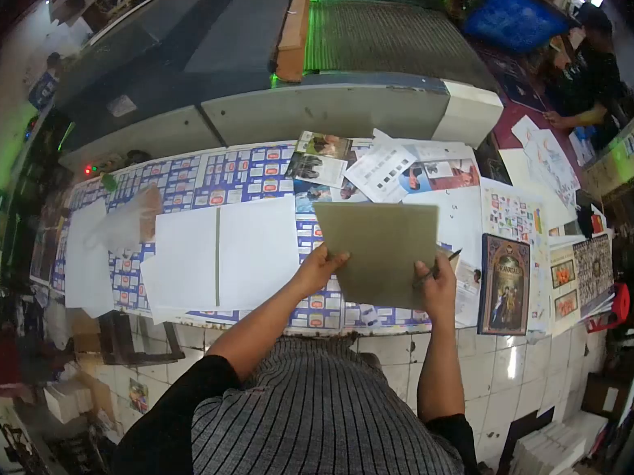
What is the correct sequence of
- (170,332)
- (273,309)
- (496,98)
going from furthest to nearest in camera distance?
(170,332)
(496,98)
(273,309)

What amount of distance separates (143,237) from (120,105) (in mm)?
496

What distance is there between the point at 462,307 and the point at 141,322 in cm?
186.1

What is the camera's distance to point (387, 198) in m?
0.698

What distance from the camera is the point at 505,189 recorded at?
26.79 inches

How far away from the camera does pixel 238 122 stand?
75.5 centimetres

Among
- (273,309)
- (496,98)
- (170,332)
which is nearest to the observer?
(273,309)

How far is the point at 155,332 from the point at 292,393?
4.547 ft

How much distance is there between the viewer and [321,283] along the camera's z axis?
1.525ft

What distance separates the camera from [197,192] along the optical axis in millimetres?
761

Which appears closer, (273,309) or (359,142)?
(273,309)

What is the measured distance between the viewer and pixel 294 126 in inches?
30.83

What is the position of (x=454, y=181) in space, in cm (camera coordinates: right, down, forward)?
(44.1, -17.9, 70.5)

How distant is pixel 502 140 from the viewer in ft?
2.390

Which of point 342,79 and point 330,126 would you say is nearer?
point 342,79

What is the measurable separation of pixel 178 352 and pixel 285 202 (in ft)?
3.931

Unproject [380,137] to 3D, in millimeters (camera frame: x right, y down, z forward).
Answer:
(215, -336, 774)

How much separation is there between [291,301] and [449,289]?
0.282 metres

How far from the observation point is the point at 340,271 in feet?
1.727

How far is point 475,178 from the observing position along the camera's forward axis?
702 millimetres

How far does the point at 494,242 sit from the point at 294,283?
0.597 metres

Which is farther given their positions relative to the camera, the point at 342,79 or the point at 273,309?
the point at 342,79

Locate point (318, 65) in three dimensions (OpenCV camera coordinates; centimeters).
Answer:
(1.0, -60.0, 72.4)
